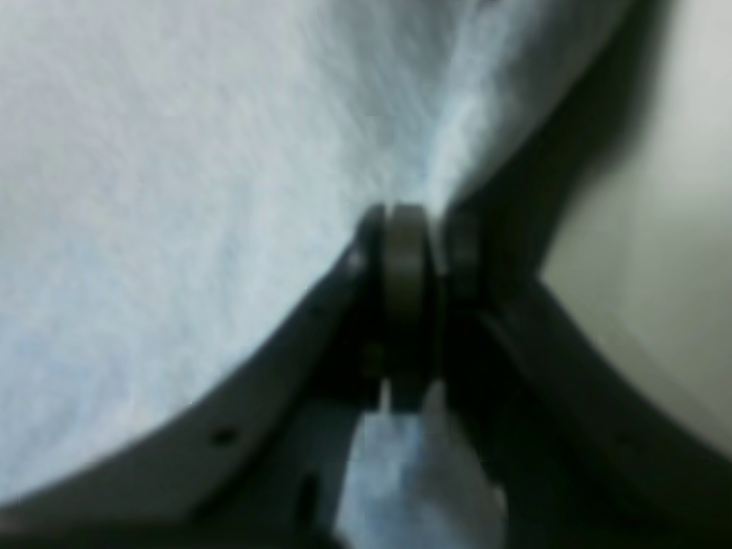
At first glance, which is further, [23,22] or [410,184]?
[23,22]

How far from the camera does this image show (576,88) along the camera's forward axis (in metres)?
0.107

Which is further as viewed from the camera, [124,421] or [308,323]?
[124,421]

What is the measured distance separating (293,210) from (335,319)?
0.075m

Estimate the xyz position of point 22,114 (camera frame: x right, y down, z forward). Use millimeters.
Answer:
(-190, -90, 297)

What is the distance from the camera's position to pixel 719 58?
9.7 cm

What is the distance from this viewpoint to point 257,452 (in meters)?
0.058

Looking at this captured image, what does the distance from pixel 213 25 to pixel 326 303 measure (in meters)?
0.163

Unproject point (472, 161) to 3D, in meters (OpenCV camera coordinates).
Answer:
(0.024, -0.026, 0.110)

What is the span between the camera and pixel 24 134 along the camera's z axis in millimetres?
292

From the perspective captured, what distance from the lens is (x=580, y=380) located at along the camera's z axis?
2.57 inches

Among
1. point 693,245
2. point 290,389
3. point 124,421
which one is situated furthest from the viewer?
point 124,421

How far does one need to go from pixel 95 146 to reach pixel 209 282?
0.363ft

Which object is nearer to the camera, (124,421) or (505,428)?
(505,428)

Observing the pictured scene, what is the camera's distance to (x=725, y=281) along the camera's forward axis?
9.3cm

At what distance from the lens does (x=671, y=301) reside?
0.098m

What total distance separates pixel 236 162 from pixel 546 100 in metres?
0.116

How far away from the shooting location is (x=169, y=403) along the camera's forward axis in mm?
189

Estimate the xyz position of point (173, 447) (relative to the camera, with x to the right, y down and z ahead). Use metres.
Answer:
(-0.022, 0.020, 0.060)

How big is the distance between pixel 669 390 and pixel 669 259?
0.090ft

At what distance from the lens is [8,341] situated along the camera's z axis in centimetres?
26.9

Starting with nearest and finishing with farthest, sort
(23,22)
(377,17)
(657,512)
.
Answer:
(657,512) < (377,17) < (23,22)

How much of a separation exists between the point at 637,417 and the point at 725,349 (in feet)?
0.167
